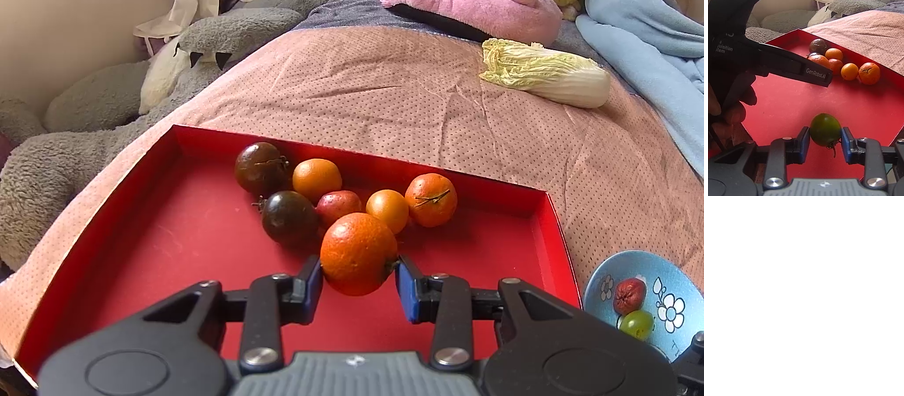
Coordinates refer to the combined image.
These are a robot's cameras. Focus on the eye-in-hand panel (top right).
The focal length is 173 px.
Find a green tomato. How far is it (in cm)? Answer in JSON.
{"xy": [825, 129], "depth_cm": 13.4}
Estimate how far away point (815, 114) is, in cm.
26.4
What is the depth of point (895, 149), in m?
0.089
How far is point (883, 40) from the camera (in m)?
0.410
